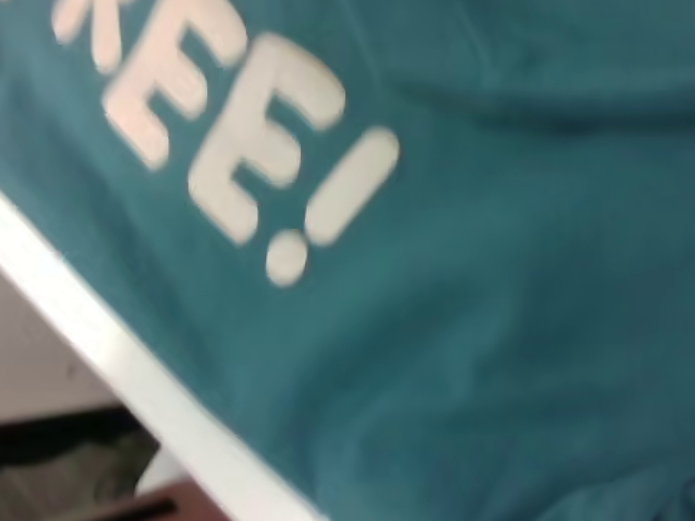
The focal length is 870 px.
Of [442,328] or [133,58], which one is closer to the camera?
[442,328]

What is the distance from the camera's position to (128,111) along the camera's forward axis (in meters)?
0.297

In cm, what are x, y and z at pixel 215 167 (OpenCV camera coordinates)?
(-4.3, -3.0, 28.1)

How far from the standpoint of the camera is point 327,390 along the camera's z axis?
259mm

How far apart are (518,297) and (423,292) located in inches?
1.05

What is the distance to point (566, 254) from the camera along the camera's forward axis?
23.0 cm

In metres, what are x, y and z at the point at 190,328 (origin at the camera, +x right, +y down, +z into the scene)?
(-0.051, 0.022, 0.285)

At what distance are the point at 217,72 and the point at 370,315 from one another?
9.5 centimetres

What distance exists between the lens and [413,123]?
251mm

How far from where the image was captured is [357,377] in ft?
0.838

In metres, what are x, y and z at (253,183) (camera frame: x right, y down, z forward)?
(-0.030, -0.024, 0.274)

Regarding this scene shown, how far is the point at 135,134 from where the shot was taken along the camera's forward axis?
296 mm

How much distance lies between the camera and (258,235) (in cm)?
27.4

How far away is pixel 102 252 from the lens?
0.300m

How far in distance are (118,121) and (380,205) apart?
0.104 metres

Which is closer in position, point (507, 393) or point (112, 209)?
point (507, 393)

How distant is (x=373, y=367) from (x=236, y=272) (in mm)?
56

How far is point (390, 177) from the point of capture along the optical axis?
25.3 cm

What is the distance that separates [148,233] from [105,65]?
2.44 inches

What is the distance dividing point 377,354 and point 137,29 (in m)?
0.140
